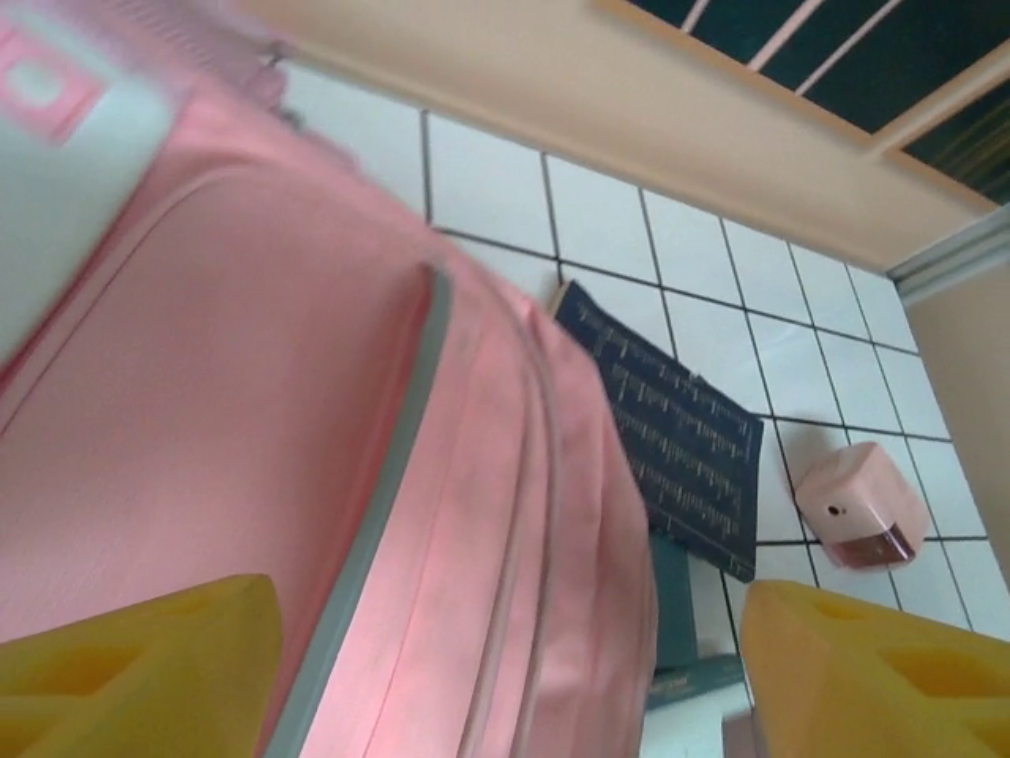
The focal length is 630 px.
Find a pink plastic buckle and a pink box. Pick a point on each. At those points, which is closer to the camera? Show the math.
Pink plastic buckle: pixel (48, 93), depth ≈ 19.6 cm
Pink box: pixel (868, 517), depth ≈ 43.8 cm
Compare the depths: 19.6 < 43.8
Answer: pink plastic buckle
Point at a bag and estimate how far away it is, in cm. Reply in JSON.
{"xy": [264, 378], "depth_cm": 20.4}
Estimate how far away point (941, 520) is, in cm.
58.2
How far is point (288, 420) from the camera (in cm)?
20.3
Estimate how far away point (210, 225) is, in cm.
21.0
